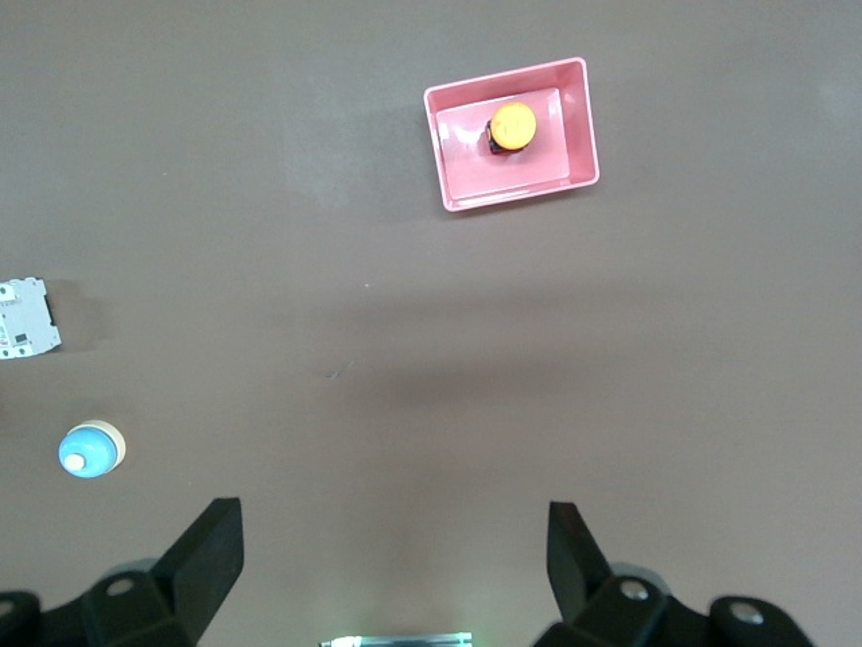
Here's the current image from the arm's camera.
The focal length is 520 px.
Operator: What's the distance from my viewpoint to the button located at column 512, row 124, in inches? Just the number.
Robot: 17.7
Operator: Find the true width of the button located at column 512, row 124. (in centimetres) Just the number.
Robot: 4.0
